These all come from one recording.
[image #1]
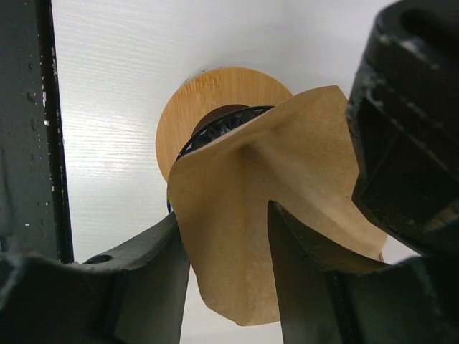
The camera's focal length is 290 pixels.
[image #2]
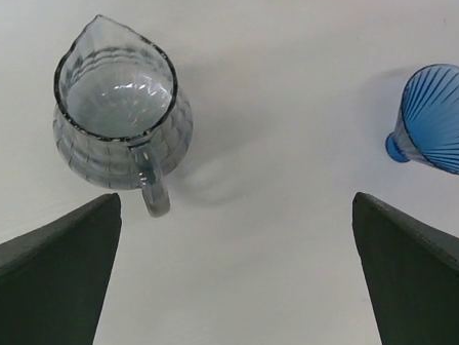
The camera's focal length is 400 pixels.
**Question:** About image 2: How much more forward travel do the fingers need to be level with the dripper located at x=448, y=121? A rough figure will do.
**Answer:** about 16 cm

